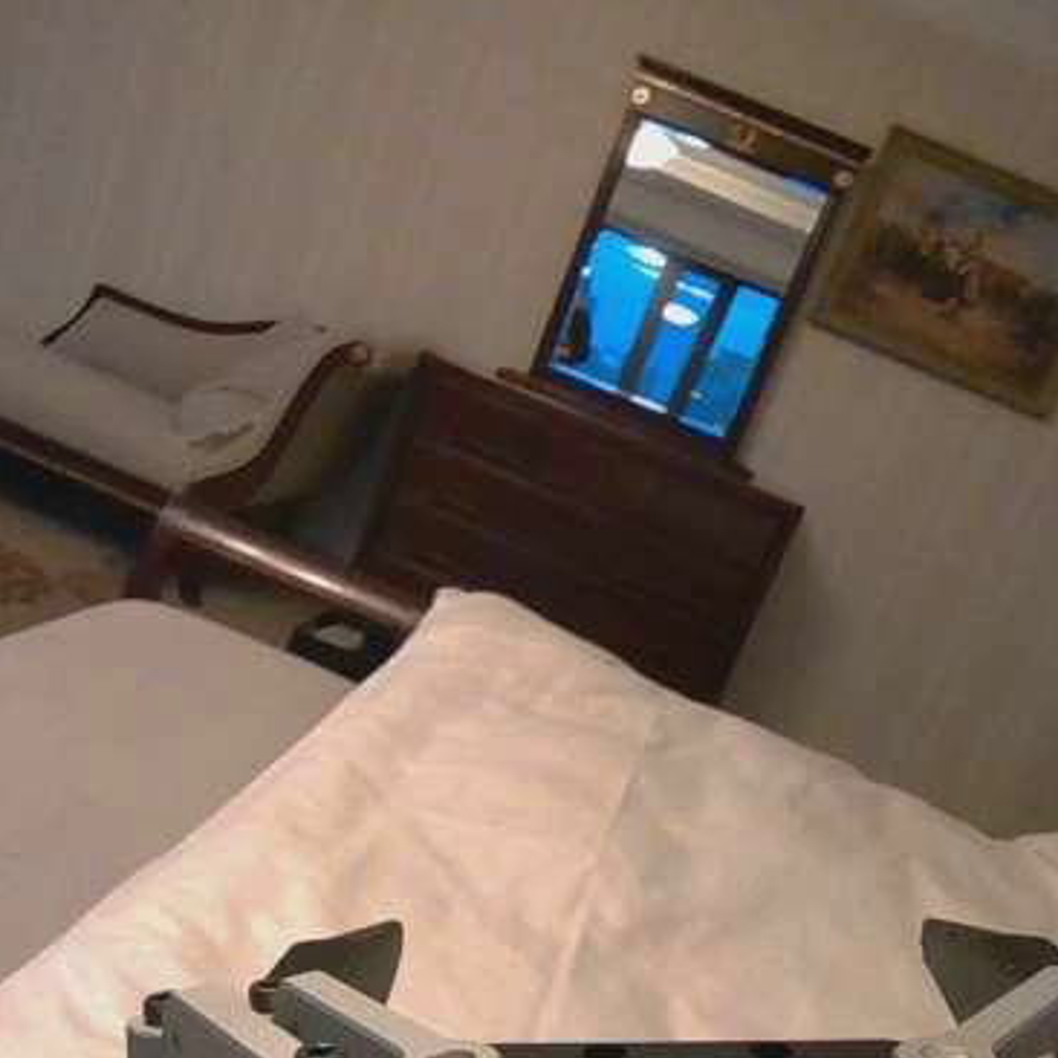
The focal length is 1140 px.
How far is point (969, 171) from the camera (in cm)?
338.0
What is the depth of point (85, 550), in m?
3.170
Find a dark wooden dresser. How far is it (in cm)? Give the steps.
Location: (536, 501)
Edges: (397, 462), (760, 595)
Span in pixels = sqrt((760 - 397)^2 + (595 - 462)^2) = 387 px
Physical span: about 109.8 cm
Distance from the camera = focal length * physical span / span in pixels = 1140 * 109.8 / 387 = 323.4 cm
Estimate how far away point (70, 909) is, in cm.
99.8
